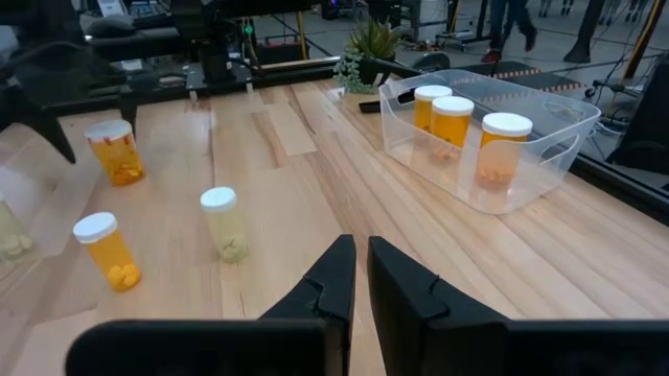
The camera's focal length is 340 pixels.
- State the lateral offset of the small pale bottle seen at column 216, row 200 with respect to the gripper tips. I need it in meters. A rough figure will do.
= left 0.10
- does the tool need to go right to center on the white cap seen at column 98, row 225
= nope
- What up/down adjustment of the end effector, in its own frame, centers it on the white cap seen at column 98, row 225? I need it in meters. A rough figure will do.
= down 0.05
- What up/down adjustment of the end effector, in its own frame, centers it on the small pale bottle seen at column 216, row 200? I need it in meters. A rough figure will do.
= down 0.05
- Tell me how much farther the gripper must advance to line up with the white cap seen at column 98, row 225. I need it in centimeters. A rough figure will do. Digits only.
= 12
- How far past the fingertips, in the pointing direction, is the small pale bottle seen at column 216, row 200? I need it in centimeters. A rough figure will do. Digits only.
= 15
